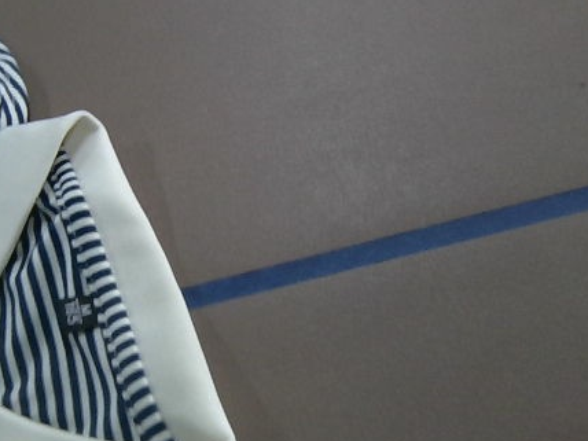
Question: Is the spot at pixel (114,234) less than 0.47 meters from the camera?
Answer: yes

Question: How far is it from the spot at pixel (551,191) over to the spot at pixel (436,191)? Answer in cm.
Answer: I'd say 4.4 centimeters.

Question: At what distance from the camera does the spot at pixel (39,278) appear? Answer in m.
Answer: Looks like 0.240 meters.

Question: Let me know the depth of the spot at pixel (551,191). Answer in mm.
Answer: 257 millimeters or so.

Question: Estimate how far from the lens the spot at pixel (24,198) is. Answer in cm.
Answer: Roughly 25.5 centimeters.

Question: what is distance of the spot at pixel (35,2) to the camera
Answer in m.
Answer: Depth: 0.333 meters.

